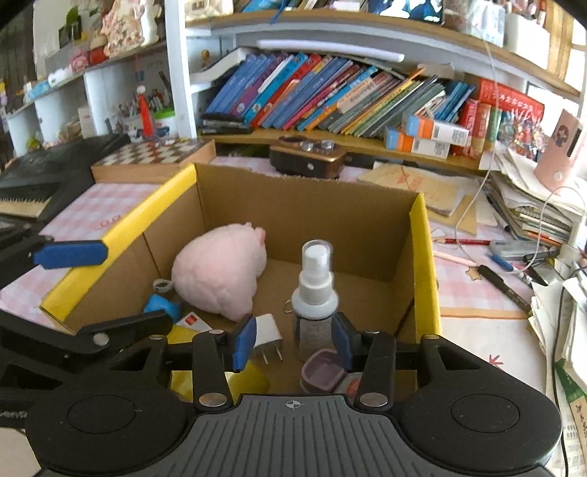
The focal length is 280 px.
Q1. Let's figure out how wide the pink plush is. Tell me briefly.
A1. Approximately 7.7 cm.

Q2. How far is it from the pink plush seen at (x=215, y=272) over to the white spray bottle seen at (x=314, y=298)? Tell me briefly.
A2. Close to 9.5 cm.

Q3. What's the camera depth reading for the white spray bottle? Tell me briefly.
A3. Approximately 17.4 cm.

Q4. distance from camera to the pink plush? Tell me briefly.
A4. Close to 22.4 cm.

